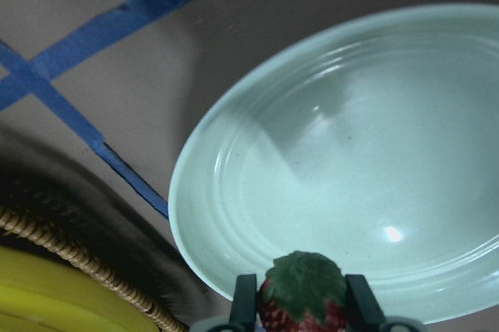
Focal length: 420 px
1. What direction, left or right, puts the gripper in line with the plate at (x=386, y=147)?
Pretty sure it's right.
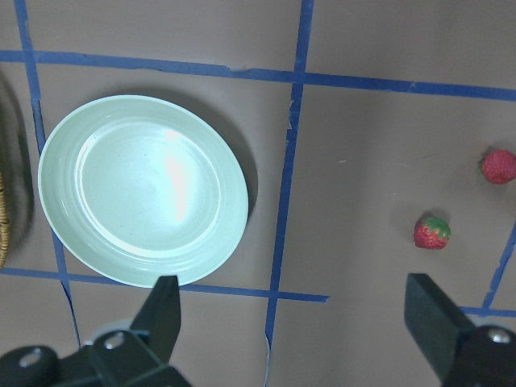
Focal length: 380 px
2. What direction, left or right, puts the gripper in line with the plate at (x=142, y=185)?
Pretty sure it's left.
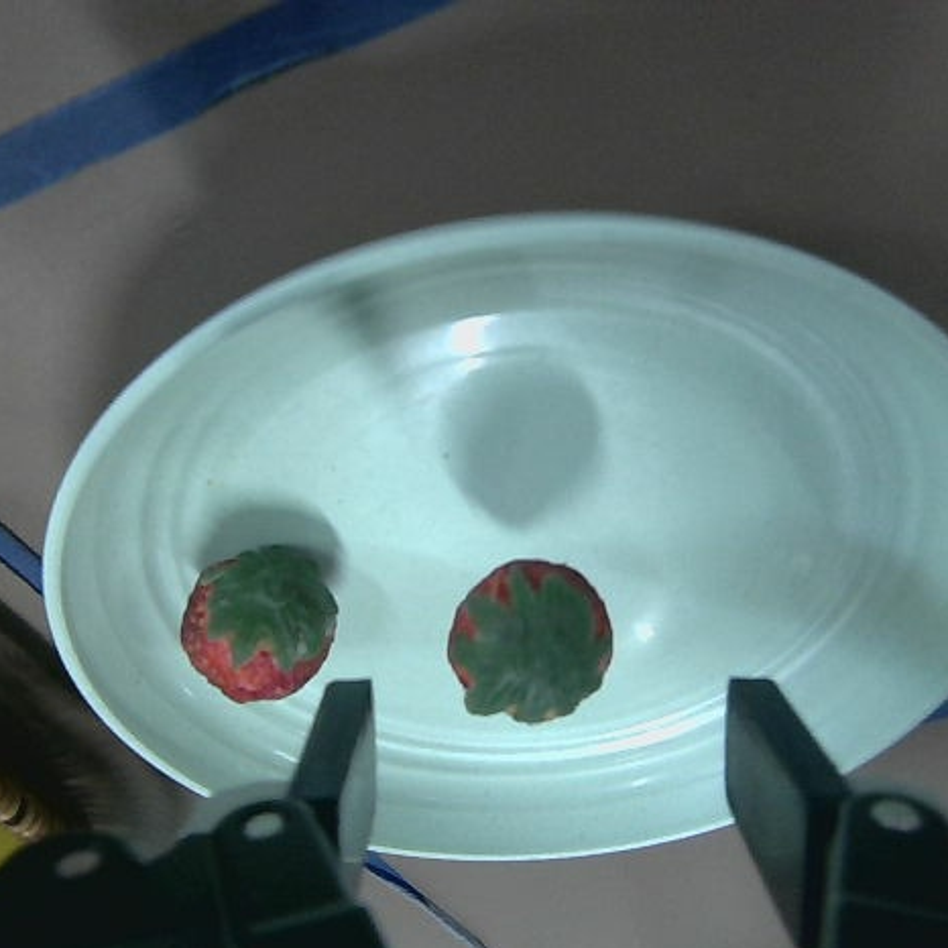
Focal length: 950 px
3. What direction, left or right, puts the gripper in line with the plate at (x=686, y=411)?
Pretty sure it's right.
